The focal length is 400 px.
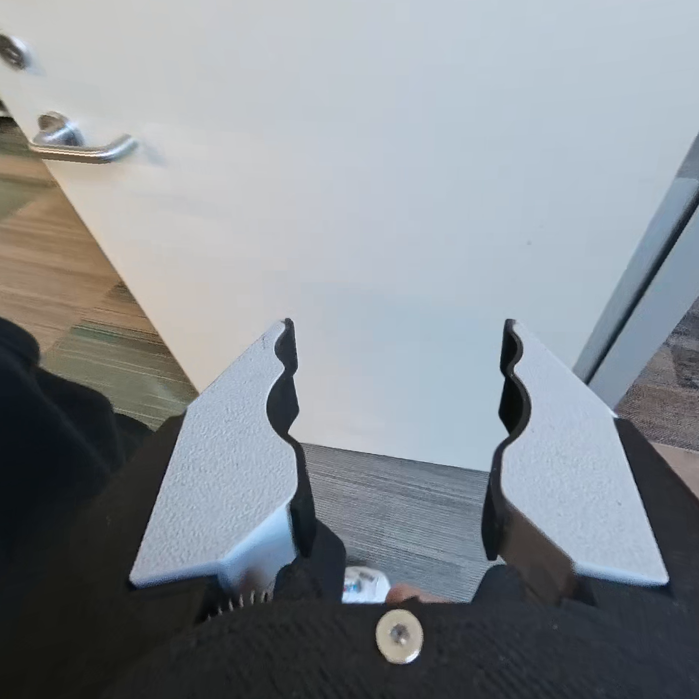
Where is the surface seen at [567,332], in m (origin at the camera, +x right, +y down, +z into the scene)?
(0.389, -0.030, 0.663)

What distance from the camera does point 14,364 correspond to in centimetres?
24.6

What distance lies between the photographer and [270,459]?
8.0cm

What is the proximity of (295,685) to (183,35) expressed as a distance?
60.6 centimetres

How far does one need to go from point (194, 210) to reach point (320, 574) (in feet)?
1.832

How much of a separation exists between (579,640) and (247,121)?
605mm

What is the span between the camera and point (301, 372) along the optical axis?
3.089 ft

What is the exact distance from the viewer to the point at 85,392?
319mm

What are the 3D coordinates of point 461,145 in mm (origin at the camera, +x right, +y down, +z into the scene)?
(140, -245, 474)

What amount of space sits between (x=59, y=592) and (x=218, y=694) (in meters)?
0.031

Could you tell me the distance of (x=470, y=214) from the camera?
538 mm

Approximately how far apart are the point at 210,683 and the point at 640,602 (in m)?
0.057

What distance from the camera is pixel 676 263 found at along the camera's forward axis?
575 mm

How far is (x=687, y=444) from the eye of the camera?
111.2 cm

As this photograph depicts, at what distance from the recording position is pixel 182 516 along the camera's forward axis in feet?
0.234

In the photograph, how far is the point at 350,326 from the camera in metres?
0.777

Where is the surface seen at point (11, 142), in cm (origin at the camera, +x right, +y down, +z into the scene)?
(-219.9, -137.0, 301.9)
